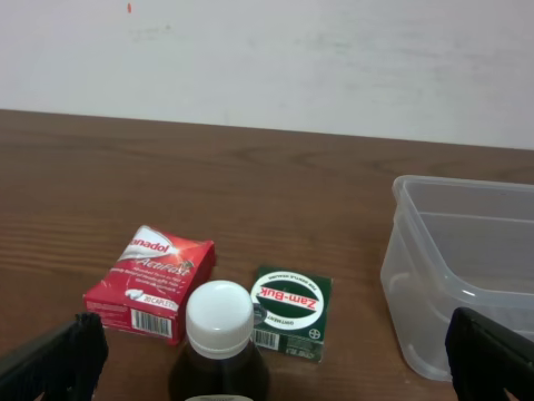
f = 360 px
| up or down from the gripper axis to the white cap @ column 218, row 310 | down |
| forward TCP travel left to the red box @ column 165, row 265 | 15.8 cm |
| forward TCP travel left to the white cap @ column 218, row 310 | 5.0 cm |
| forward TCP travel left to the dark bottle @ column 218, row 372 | 4.2 cm |
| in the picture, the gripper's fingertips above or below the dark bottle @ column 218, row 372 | above |
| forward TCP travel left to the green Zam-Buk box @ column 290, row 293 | 14.9 cm |
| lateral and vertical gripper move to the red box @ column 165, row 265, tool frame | left: 7.9 cm / down: 9.6 cm |
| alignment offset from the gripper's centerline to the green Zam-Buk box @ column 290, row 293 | right: 1.9 cm / down: 11.5 cm |
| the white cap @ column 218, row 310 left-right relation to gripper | left |
